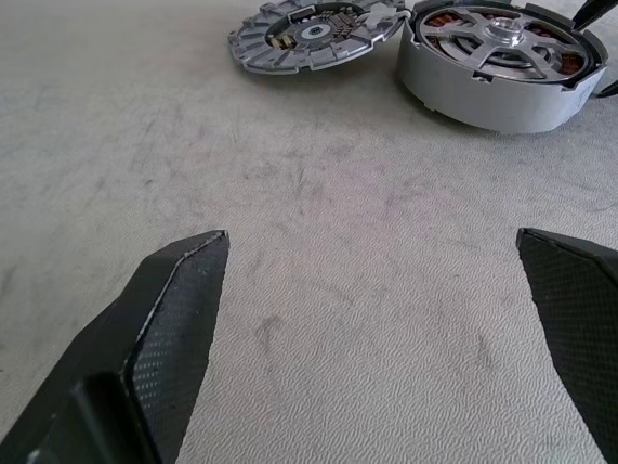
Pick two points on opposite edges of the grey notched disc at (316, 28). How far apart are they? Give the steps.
Real span ~ 9.1 cm
Edge pixels: (233, 56), (403, 0)
Apparent span = sqrt((403 - 233)**2 + (56 - 0)**2) = 179 px
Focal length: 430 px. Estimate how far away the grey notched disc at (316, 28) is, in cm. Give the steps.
Distance = focal length * real span / apparent span = 430 * 9.1 / 179 = 21.9 cm
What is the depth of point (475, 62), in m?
0.185
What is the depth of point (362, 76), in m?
0.221
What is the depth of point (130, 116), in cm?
18.2
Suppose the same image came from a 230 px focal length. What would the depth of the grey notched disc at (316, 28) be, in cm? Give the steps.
Distance = focal length * real span / apparent span = 230 * 9.1 / 179 = 11.7 cm
